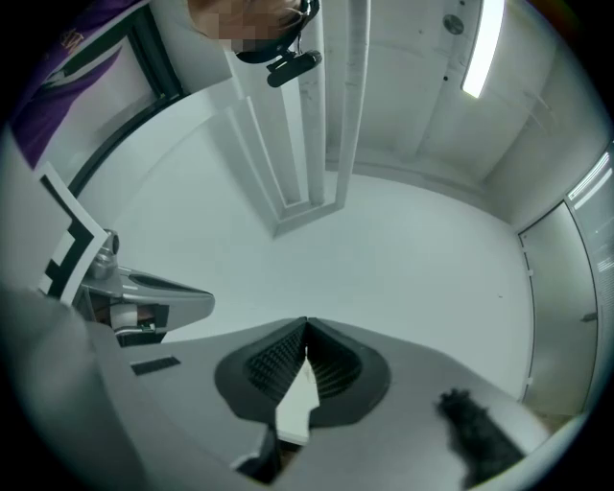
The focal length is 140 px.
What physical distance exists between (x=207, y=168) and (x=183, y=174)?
0.114 metres

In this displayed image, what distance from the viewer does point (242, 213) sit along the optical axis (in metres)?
0.764

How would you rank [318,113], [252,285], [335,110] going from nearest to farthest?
1. [318,113]
2. [252,285]
3. [335,110]

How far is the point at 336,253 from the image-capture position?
1098 mm

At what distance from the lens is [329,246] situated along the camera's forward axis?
112.8 centimetres

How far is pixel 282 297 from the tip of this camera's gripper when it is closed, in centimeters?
94.4

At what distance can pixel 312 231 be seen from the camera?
47.48 inches

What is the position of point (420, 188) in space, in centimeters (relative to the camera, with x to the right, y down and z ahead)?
(130.5, -65.2, 136.5)

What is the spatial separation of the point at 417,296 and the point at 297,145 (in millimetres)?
1407

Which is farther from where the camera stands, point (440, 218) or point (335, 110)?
point (335, 110)

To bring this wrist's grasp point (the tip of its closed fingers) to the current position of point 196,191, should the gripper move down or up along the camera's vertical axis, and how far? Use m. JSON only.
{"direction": "up", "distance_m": 0.252}

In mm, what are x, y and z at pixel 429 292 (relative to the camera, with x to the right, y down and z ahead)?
(927, 361, 886)

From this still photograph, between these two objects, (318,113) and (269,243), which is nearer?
(318,113)

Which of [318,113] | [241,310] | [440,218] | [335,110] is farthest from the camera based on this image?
[335,110]

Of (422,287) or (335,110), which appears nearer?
(422,287)

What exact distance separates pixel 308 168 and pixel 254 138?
42.2cm

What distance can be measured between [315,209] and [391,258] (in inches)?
30.71

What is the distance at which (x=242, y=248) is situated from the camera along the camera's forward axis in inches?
32.26

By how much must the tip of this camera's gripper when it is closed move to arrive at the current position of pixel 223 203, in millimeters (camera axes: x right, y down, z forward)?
(-383, -243, 495)

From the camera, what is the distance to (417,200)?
1.279m

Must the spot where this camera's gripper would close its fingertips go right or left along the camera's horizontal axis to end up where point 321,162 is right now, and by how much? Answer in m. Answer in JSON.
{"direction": "right", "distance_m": 0.105}

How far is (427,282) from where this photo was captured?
0.920 m

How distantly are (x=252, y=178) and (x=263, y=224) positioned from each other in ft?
1.131

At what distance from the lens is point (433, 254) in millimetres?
1013

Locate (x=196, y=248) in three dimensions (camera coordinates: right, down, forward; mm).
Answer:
(-441, 16, 492)

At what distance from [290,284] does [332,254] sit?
1.267ft

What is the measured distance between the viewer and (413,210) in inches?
48.28
